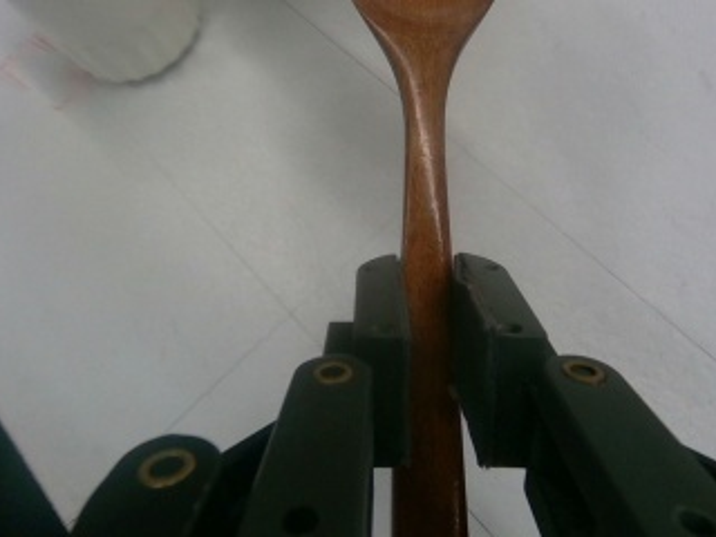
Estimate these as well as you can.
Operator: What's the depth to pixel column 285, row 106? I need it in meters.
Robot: 0.208
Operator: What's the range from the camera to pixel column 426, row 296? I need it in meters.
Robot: 0.091
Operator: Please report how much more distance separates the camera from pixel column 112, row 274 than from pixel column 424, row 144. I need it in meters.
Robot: 0.107
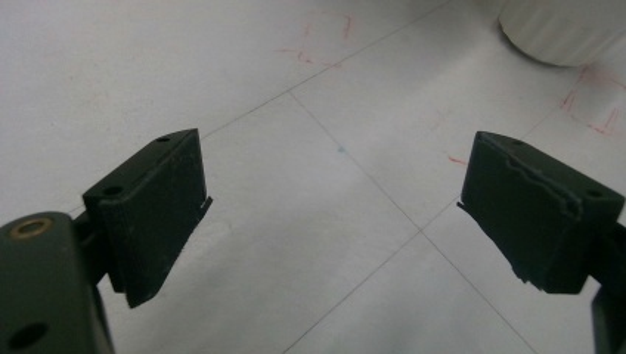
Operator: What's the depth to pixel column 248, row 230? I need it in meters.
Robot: 0.129
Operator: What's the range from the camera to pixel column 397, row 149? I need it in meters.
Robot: 0.152
